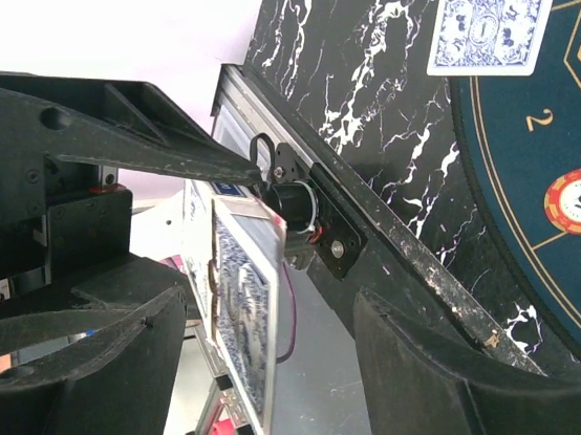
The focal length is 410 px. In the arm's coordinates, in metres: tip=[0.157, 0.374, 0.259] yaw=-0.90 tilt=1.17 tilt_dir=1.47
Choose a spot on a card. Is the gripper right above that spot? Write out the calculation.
Card: pixel (489, 27)
Where the gripper would land: (268, 296)
Error right in the picture ≈ -0.071 m (as if seen from straight overhead; perspective puts the point's pixel right of the landing spot)
Error up in the picture ≈ 0.152 m
Picture right, in the arm's axes = (cos(yaw), sin(yaw)) = (cos(-0.90), sin(-0.90)) = (0.622, -0.783)
Picture up, in the arm's axes = (-sin(yaw), cos(yaw)) = (0.783, 0.622)
Move = error right × picture right + error up × picture up = -0.071 × (0.622, -0.783) + 0.152 × (0.783, 0.622) = (0.075, 0.150) m
Goal = tip + move = (0.157, 0.374) + (0.075, 0.150) = (0.232, 0.524) m
Length of the move = √(0.075² + 0.150²) = 0.168 m
Lined up (within 0.02 m)? 0.168 ≥ 0.02, so no
